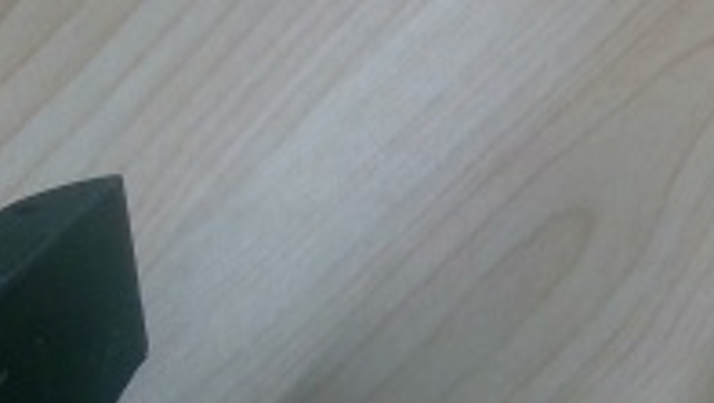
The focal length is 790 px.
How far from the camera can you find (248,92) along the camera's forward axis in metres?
0.174

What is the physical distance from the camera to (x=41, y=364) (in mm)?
76

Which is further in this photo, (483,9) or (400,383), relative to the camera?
(483,9)

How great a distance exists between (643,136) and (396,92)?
53 mm

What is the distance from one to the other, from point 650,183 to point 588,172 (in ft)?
0.041

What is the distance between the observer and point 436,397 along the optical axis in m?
0.143

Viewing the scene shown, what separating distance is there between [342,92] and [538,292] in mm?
60

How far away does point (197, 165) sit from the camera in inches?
6.64

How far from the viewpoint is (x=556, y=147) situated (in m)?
0.160

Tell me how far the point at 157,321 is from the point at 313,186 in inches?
1.56

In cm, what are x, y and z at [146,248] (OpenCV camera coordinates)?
(-4.1, 0.9, 16.3)

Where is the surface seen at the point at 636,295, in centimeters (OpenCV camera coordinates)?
(5.3, 1.8, 14.5)

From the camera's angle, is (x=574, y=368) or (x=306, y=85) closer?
(x=574, y=368)

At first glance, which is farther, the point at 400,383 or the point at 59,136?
the point at 59,136

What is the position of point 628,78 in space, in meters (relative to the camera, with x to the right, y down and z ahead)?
(0.058, -0.027, 0.164)

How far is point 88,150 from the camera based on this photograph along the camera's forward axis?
0.568ft

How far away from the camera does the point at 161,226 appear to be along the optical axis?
16.4cm

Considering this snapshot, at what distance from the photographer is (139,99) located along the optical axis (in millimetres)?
176

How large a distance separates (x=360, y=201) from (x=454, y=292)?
27mm

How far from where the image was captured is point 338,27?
17.8 cm
